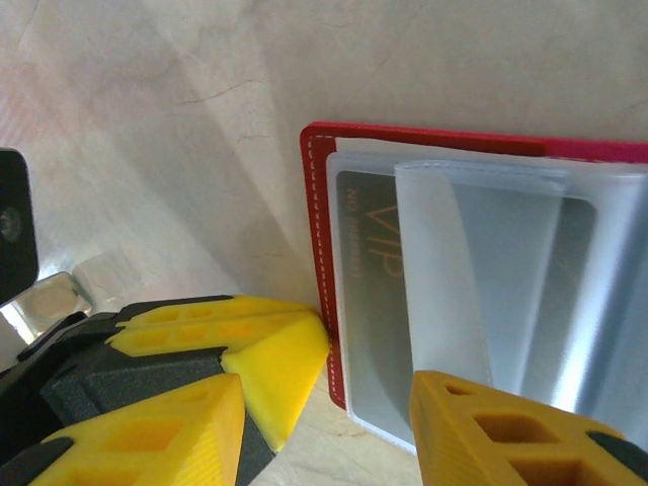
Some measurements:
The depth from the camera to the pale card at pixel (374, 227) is 3.7 inches.
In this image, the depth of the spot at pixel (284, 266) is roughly 5.5 inches.
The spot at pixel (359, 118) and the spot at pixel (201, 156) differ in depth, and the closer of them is the spot at pixel (359, 118).
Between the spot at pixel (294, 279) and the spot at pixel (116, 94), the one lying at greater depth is the spot at pixel (116, 94).
